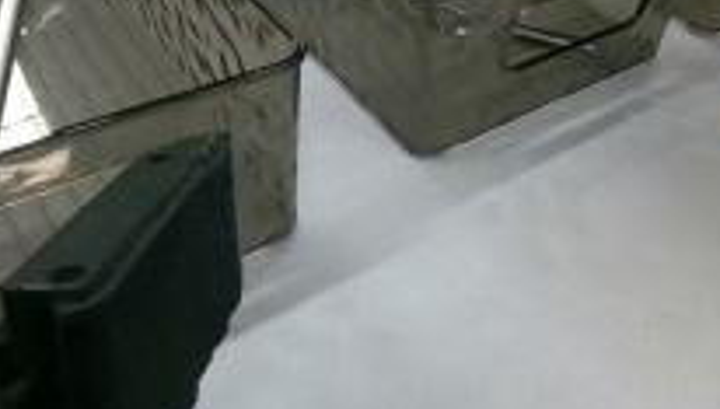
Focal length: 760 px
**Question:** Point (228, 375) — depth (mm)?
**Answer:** 230 mm

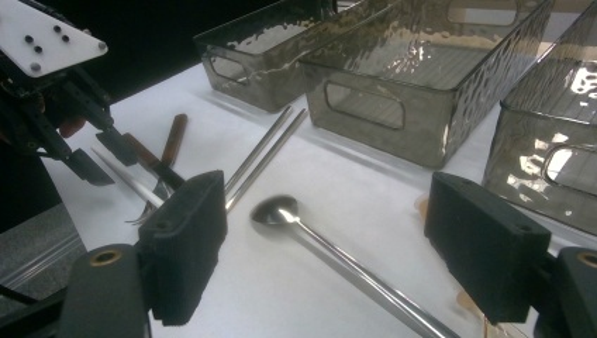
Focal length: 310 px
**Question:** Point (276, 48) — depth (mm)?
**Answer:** 344 mm

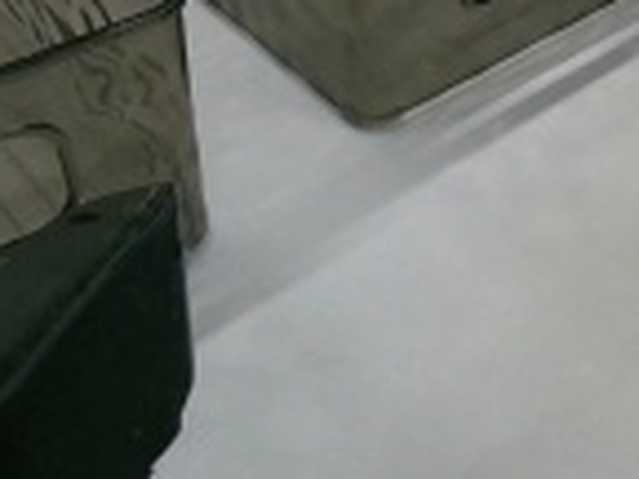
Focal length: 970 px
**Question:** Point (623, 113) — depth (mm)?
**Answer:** 291 mm

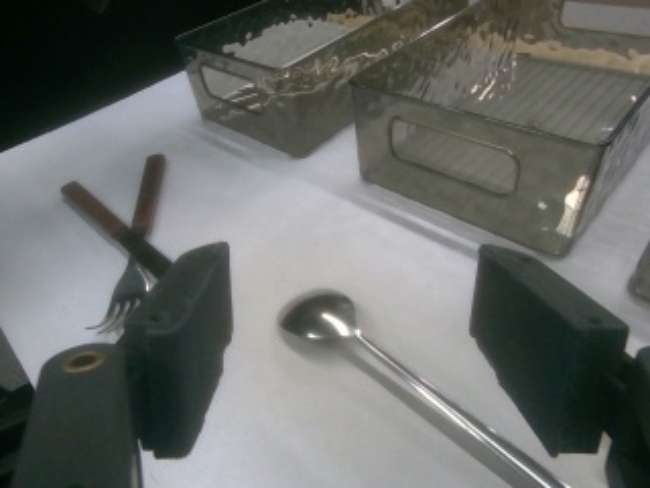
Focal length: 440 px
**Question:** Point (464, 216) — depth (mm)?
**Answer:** 280 mm

